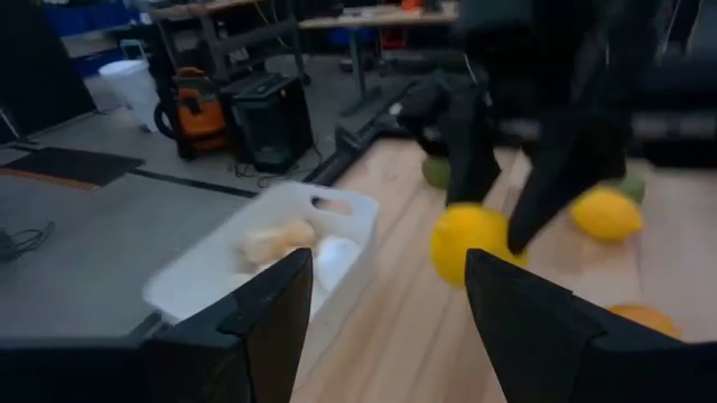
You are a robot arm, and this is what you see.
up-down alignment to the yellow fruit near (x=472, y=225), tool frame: down: 1.0 in
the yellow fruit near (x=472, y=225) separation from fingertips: 4.2 in
